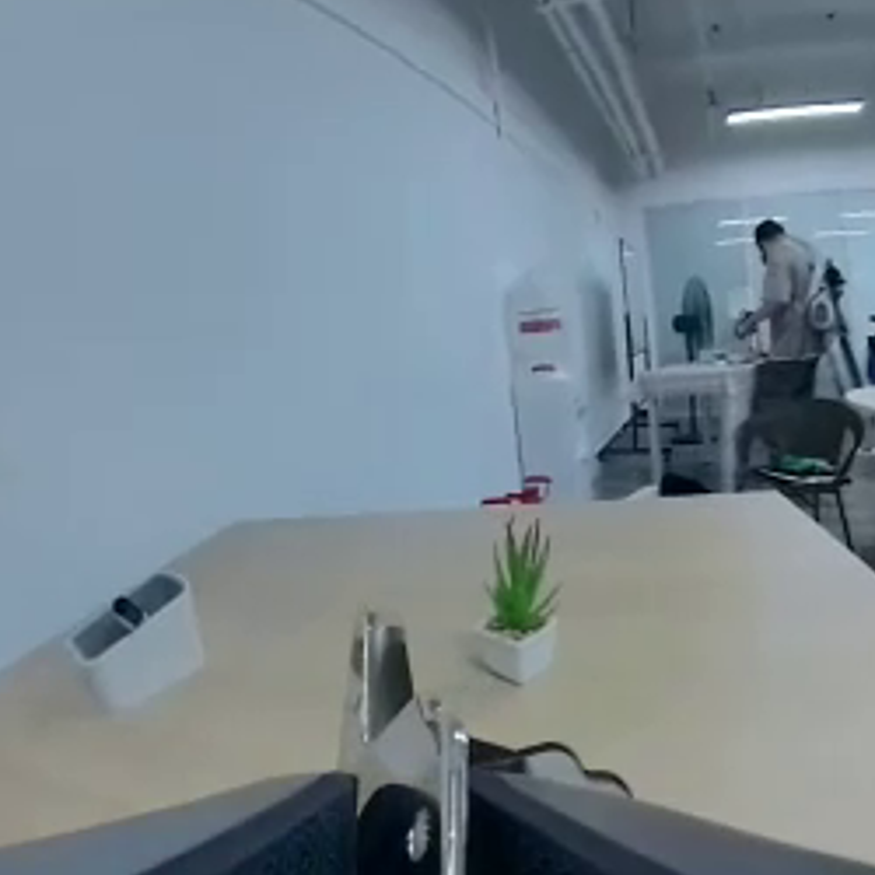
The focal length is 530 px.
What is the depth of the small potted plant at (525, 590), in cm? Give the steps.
Physical size ~ 13.6 cm
Edge pixels: (508, 682), (538, 523)
Size in the image = sqrt((538 - 508)**2 + (682 - 523)**2) = 162 px
Distance = focal length * physical size / size in the image = 530 * 13.6 / 162 = 44.5 cm
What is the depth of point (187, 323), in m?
1.001
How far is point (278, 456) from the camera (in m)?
1.232
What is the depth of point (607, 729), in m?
0.358
